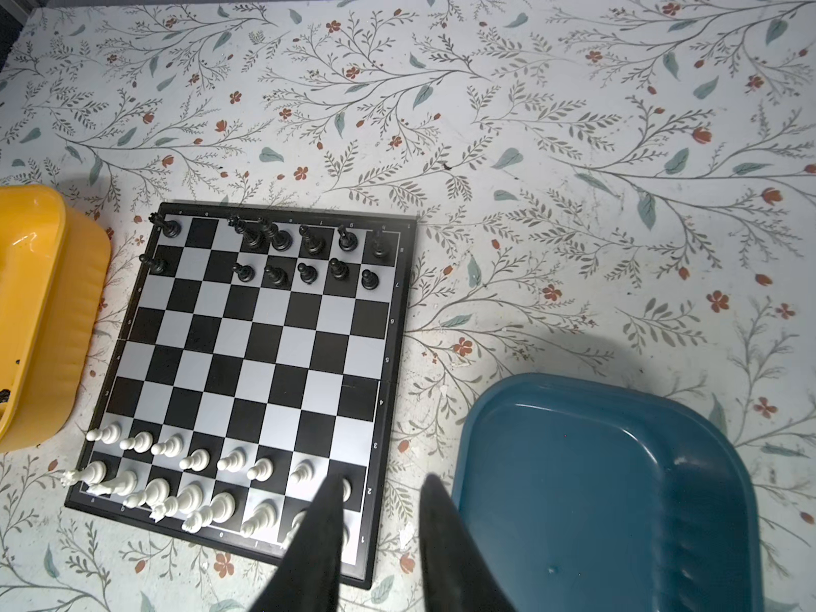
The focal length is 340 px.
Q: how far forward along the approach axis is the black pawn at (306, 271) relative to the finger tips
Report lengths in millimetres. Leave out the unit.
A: 225
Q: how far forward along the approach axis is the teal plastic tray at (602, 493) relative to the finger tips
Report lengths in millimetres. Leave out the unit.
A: 105
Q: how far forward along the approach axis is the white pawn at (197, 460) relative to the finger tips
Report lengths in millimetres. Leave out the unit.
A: 140
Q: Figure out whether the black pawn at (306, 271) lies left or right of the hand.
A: left
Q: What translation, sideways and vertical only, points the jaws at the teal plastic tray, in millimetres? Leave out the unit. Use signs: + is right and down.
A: +168, +152
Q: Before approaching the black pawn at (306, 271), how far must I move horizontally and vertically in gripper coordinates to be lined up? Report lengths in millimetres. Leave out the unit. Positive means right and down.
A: -65, +30
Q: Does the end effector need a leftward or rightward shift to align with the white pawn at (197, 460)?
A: left
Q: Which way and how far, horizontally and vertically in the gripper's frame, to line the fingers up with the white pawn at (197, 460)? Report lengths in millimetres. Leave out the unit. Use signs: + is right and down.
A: -153, +156
